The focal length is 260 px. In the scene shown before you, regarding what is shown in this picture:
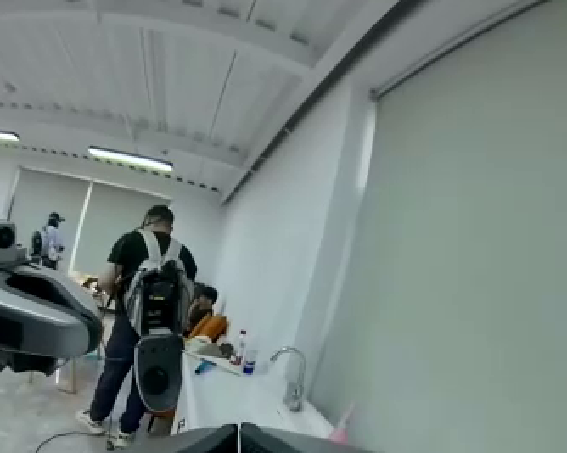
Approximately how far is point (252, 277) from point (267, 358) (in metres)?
0.869

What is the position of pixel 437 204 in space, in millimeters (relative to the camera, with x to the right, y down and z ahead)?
(594, -108, 969)

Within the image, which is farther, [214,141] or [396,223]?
[214,141]

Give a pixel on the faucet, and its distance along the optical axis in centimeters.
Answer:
(294,396), 87.3 centimeters

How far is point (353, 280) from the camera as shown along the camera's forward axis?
1279mm

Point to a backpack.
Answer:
[150,328]

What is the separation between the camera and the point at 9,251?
12.8 cm

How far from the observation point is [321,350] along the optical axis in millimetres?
1272

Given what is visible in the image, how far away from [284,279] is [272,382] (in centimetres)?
64.9

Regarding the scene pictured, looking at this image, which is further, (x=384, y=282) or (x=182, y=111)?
(x=182, y=111)

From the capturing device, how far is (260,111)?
2511mm

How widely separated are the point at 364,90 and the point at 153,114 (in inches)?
87.02

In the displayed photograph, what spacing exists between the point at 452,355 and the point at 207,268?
13.494 feet

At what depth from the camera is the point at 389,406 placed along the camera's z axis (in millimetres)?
794

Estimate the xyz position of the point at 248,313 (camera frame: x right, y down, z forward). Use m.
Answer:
(-0.279, 0.703, 1.994)

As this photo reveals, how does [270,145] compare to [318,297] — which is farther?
[270,145]

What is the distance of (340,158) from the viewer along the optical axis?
57.95 inches

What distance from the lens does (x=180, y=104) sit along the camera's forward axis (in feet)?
8.190

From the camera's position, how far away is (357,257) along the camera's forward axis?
1.320 meters
